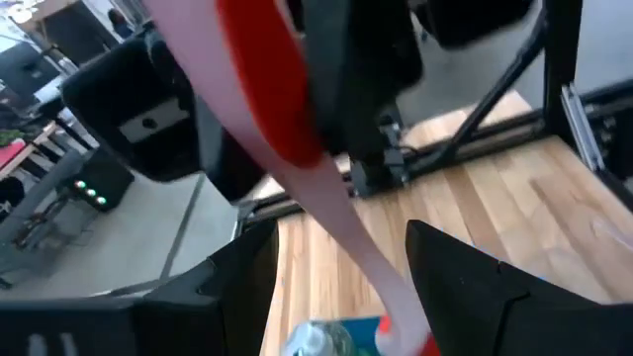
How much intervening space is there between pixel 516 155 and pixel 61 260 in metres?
3.689

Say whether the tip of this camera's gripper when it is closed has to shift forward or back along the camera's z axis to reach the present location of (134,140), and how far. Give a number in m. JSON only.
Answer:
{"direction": "forward", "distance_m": 0.040}

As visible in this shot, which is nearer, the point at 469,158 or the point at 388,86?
the point at 388,86

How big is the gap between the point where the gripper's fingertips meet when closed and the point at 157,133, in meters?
0.106

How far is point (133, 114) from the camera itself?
0.476 ft

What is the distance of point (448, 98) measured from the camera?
88.58 inches

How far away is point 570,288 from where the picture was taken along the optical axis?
1.484 feet

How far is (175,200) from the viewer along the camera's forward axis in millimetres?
2870

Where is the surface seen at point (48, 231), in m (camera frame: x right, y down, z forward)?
(-2.701, 0.510, 3.172)

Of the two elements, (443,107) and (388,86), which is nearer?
(388,86)

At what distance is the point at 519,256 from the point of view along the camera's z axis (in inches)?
20.10

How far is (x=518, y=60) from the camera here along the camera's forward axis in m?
0.539

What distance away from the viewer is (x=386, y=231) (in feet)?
2.136

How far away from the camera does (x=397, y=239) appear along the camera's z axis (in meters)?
0.627

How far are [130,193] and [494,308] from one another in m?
3.874

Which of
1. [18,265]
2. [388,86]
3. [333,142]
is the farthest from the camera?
[18,265]

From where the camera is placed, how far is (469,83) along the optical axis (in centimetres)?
226.6

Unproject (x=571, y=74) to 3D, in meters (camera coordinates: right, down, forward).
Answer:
(0.439, -0.185, 0.550)

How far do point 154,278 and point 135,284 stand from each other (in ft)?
0.573

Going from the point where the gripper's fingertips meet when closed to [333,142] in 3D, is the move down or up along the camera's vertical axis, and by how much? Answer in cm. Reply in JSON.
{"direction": "up", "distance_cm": 2.7}

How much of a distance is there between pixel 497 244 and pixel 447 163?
212mm

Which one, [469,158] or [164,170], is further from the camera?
[469,158]

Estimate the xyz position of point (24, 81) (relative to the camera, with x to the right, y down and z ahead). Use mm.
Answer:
(-3029, -1023, 3262)

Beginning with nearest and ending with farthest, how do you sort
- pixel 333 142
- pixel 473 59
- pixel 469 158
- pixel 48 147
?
1. pixel 333 142
2. pixel 469 158
3. pixel 473 59
4. pixel 48 147

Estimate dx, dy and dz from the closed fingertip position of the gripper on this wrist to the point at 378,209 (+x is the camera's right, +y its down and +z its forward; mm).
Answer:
(120, 42, 591)

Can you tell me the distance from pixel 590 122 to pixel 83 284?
3230 millimetres

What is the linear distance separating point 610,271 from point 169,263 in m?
2.396
